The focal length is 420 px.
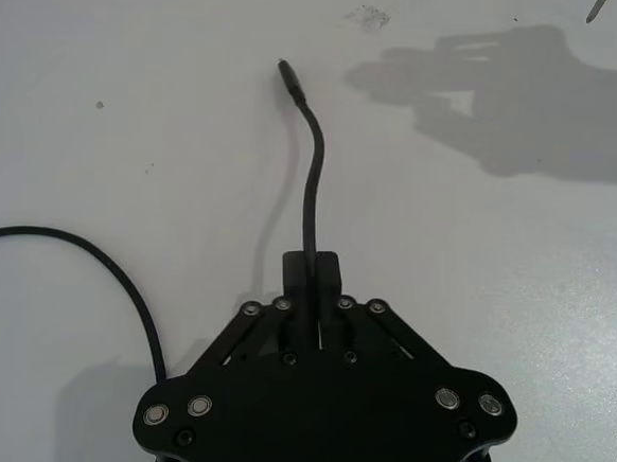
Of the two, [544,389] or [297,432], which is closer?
[297,432]

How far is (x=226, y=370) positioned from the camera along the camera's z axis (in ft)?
0.354

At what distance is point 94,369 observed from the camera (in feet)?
0.667

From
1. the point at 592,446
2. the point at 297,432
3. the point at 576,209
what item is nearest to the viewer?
the point at 297,432

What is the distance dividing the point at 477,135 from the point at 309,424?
220 millimetres

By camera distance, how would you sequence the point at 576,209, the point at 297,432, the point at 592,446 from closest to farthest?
the point at 297,432 → the point at 592,446 → the point at 576,209

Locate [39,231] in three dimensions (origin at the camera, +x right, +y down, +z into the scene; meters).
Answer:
(-0.148, 0.000, 0.223)

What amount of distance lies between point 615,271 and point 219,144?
230 millimetres

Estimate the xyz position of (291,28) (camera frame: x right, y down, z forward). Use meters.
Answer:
(-0.012, -0.141, 0.291)

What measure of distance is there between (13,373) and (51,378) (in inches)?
0.78

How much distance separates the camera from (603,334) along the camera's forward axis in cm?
21.0

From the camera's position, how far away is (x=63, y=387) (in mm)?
200

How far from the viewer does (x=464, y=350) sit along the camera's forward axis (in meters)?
0.203

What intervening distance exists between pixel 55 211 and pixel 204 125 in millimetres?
98

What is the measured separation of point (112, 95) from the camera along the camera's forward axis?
26.2 centimetres

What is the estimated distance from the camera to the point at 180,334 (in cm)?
20.3

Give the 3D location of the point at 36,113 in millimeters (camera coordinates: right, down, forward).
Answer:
(-170, -73, 255)

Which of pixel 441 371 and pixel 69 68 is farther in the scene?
pixel 69 68

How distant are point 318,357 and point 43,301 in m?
0.176

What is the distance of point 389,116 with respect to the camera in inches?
10.27

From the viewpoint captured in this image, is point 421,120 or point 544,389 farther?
point 421,120

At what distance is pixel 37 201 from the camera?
231 mm

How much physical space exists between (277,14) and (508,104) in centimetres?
16.9
